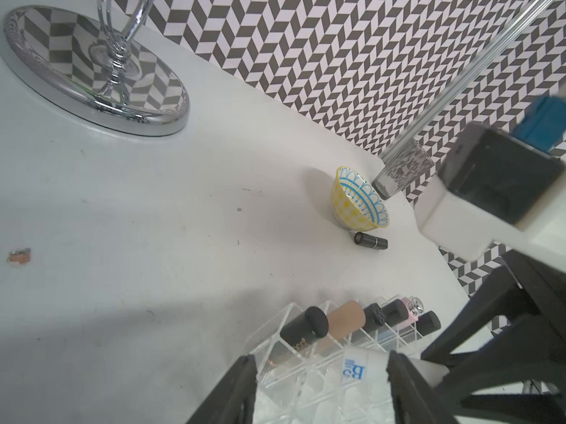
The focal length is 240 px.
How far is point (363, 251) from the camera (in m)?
0.43
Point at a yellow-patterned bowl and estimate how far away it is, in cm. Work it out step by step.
Pixel: (362, 198)
Edge pixels: (350, 168), (364, 230)
Size in the image = sqrt((364 - 350)^2 + (230 - 168)^2) = 64 px
Real size: about 11.5 cm
Depth = focal length * real size / size in the image = 240 * 11.5 / 64 = 43.1 cm
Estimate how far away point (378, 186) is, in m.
0.63
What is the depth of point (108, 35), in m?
0.24
